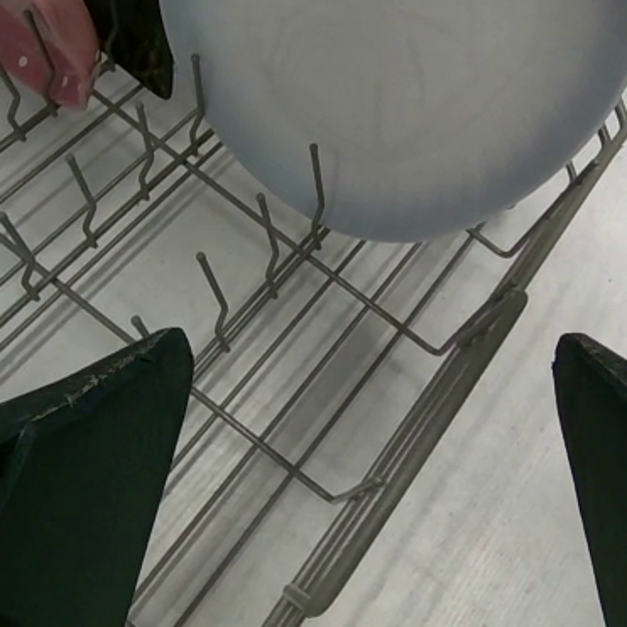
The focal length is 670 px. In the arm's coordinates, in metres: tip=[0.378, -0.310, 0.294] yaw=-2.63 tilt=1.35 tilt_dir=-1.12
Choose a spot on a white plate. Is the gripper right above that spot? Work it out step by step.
White plate: at (392, 12)
Going straight down, the gripper lands at: (285, 500)
Error right in the image ~ 0.020 m
Error up in the image ~ 0.180 m
Image right, in the arm's axes = (cos(yaw), sin(yaw)) = (cos(-2.63), sin(-2.63)) = (-0.872, -0.490)
Image up, in the arm's axes = (-sin(yaw), cos(yaw)) = (0.490, -0.872)
Move = error right * image right + error up * image up = 0.020 * (-0.872, -0.490) + 0.180 * (0.490, -0.872) = (0.071, -0.167) m
Target = tip + move = (0.378, -0.310) + (0.071, -0.167) = (0.449, -0.477) m
Distance to move = sqrt(0.071**2 + (-0.167)**2) = 0.181 m
Lined up (within 0.02 m)? 0.181 >= 0.02, so no
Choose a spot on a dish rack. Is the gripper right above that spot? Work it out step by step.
Dish rack: at (39, 232)
Going straight down, the gripper lands at: (285, 500)
Error right in the image ~ -0.167 m
Error up in the image ~ 0.154 m
Image right, in the arm's axes = (cos(yaw), sin(yaw)) = (cos(-2.63), sin(-2.63)) = (-0.872, -0.490)
Image up, in the arm's axes = (-sin(yaw), cos(yaw)) = (0.490, -0.872)
Move = error right * image right + error up * image up = -0.167 * (-0.872, -0.490) + 0.154 * (0.490, -0.872) = (0.221, -0.052) m
Target = tip + move = (0.378, -0.310) + (0.221, -0.052) = (0.599, -0.362) m
Distance to move = sqrt(0.221**2 + (-0.052)**2) = 0.227 m
Lined up (within 0.02 m)? 0.227 >= 0.02, so no
